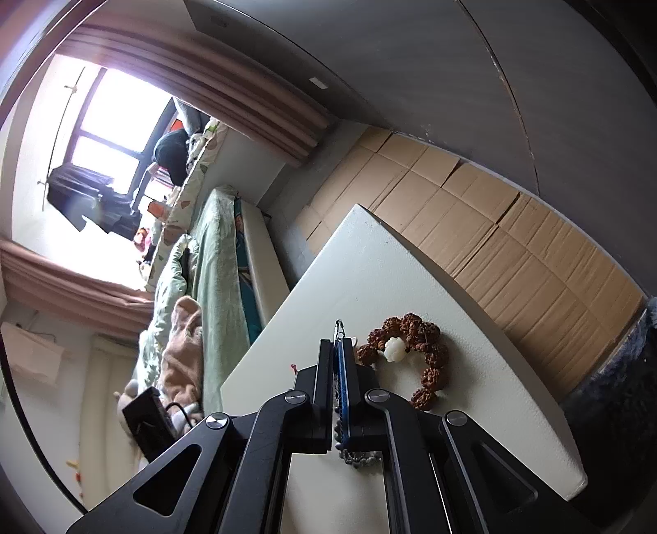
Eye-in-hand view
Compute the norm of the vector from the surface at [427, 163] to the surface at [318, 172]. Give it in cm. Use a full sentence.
A string stretched from the surface at [427, 163] to the surface at [318, 172] would measure 74.5 cm.
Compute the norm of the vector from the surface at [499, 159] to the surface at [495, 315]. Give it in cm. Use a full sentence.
A string stretched from the surface at [499, 159] to the surface at [495, 315] would measure 40.6 cm.
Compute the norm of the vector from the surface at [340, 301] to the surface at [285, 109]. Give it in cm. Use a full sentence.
A string stretched from the surface at [340, 301] to the surface at [285, 109] would measure 145.9 cm.
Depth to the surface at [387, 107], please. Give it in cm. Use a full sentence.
The distance from the camera to the surface at [387, 107] is 75.7 cm.
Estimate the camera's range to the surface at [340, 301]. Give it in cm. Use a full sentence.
In camera coordinates, the surface at [340, 301] has a depth of 27.3 cm.
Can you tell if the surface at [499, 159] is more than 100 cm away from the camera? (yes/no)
no
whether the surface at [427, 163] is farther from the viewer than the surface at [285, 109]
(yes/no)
no
